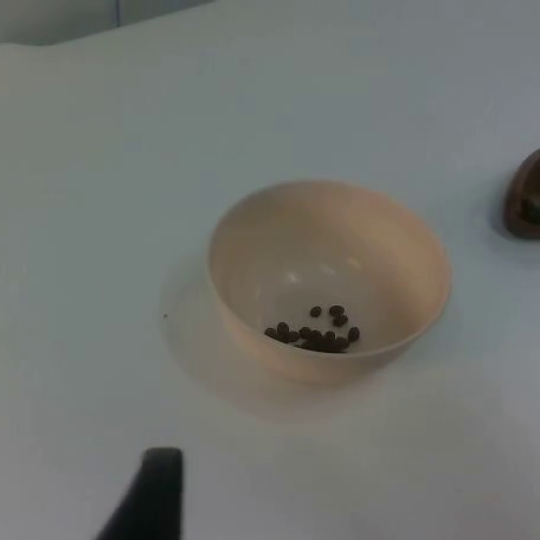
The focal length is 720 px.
The bowl measures 15 cm across.
